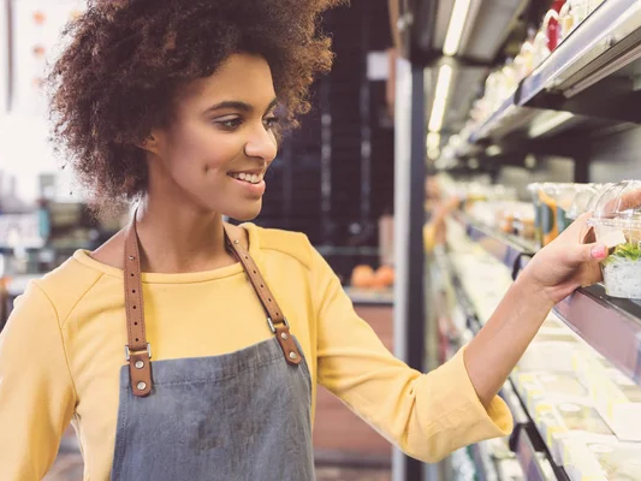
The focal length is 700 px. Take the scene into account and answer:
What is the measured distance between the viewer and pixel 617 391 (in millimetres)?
1329

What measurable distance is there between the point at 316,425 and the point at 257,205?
118 inches

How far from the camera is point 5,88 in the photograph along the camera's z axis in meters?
5.59

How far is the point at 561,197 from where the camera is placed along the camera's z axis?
4.55ft

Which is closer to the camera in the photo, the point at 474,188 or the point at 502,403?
the point at 502,403

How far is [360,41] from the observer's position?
6165 mm

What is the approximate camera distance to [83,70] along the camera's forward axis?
1.21 m

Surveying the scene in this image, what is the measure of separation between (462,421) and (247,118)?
60 cm

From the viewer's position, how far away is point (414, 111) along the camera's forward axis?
9.95 feet

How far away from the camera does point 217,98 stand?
1137mm

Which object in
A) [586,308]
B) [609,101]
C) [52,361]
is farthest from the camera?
[609,101]

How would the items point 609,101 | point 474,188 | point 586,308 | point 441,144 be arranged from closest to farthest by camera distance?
point 586,308 → point 609,101 → point 474,188 → point 441,144

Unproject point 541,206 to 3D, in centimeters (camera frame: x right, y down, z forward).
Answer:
(49, -8, 154)

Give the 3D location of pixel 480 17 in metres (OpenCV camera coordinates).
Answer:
(0.56, -0.78, 2.45)

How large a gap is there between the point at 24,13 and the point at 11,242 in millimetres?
1924

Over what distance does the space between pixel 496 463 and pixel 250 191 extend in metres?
1.05

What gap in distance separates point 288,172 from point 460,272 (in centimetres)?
298

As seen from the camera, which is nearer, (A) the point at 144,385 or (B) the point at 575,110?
(A) the point at 144,385

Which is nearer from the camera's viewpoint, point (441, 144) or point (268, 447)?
point (268, 447)

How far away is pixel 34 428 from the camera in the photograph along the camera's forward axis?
108 cm

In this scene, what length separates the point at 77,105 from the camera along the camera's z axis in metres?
1.25

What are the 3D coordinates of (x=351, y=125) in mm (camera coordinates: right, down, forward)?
(277, -1016, 6182)

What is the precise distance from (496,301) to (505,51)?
4.20 feet
